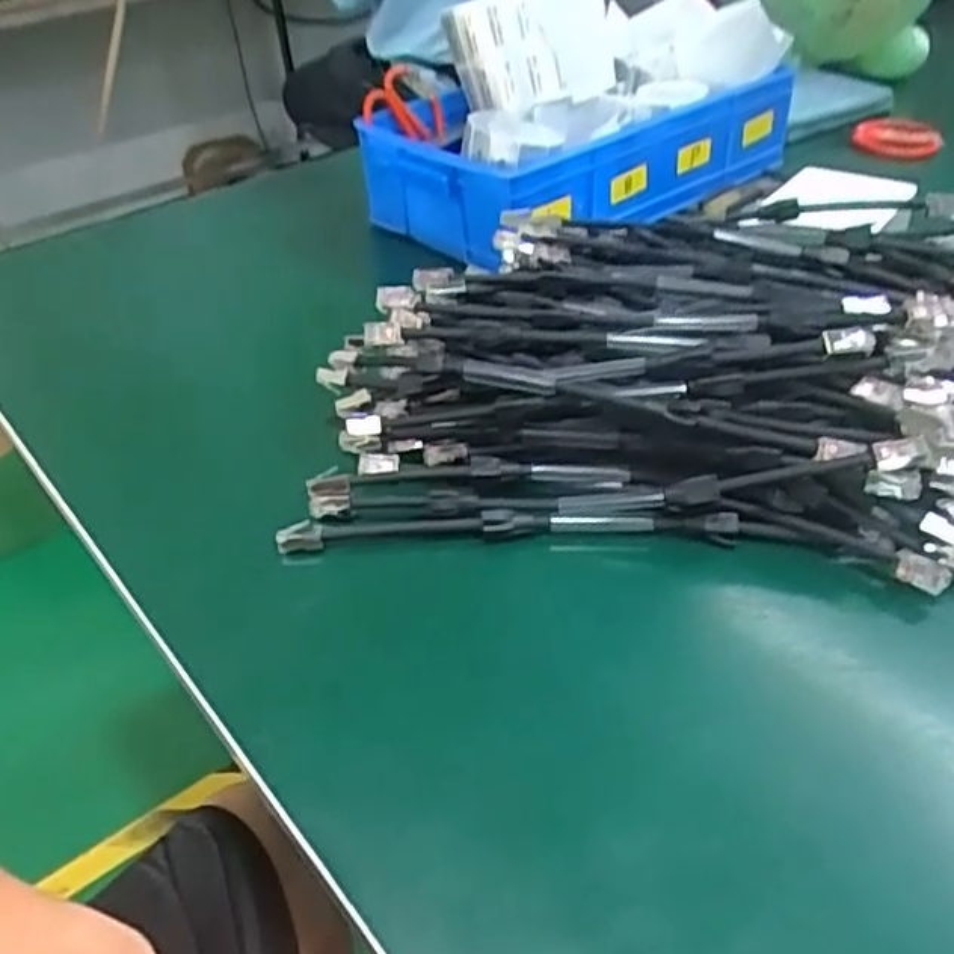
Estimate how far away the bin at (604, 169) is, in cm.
75.7
